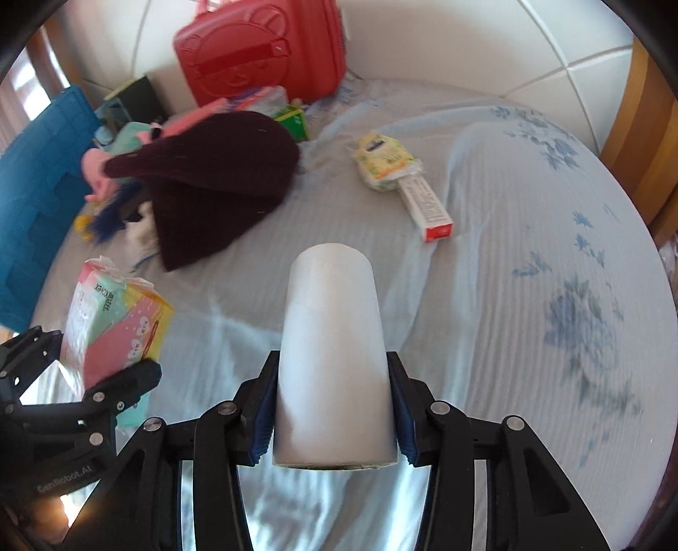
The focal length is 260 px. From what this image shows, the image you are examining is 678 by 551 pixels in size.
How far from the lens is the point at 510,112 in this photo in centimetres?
29.8

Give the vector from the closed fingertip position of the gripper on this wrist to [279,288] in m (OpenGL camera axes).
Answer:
(-0.043, 0.038, -0.066)

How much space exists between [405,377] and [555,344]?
0.149 meters

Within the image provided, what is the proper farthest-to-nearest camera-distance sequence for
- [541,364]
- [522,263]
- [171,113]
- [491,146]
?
[171,113]
[491,146]
[522,263]
[541,364]

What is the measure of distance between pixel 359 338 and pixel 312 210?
164mm

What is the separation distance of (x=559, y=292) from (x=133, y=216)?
1.571 ft

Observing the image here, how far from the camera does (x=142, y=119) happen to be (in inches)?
16.94

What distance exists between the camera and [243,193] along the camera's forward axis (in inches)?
8.05

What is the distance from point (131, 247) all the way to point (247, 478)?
0.296 meters

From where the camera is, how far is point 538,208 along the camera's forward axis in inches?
7.86

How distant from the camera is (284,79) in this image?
28.5 centimetres

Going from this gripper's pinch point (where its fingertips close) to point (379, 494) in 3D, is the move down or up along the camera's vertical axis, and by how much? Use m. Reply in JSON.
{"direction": "down", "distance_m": 0.087}

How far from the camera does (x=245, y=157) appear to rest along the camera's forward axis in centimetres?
18.7

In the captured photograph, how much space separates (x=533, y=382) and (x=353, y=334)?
147 millimetres

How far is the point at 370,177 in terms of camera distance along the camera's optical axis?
21.4 cm

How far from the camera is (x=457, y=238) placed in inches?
7.65

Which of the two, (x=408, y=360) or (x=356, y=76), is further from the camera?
(x=356, y=76)

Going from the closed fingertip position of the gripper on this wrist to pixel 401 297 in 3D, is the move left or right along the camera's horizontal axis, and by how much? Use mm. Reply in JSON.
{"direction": "right", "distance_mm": 45}

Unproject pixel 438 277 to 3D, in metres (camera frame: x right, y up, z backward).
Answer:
(0.076, 0.009, -0.181)

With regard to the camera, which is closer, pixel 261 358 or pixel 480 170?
pixel 261 358

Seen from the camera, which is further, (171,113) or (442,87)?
(171,113)

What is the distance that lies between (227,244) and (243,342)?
0.094 m

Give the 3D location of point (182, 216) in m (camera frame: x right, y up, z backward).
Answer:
(-0.128, 0.062, -0.188)

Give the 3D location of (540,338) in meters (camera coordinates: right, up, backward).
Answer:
(0.152, -0.036, -0.147)

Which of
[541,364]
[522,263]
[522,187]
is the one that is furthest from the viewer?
[522,187]

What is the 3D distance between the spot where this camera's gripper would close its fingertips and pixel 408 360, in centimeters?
5.5

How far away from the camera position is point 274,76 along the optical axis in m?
0.283
